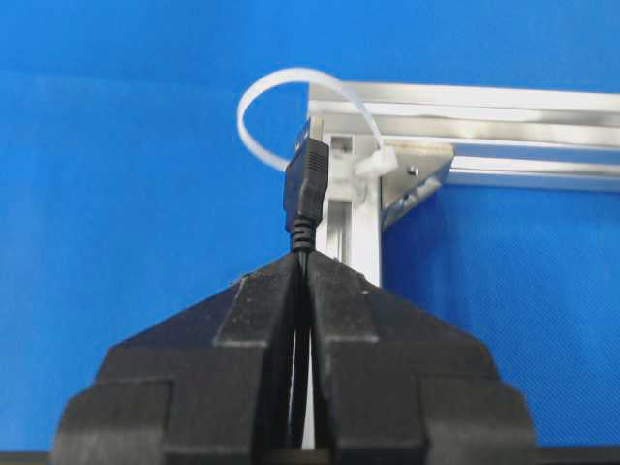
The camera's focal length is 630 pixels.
Point <103, 192> lies at roughly 26.6 cm from the camera.
Of point <436, 37> and point <563, 93>, the more remote from the camera is point <436, 37>.
As the crow flies, point <194, 51> to point <436, 37> is 12.2 cm.
The estimated depth of point <14, 135> from the camera is 28.4 cm.
Between point <194, 51> and point <418, 141>, the more distant from the lens is point <194, 51>.
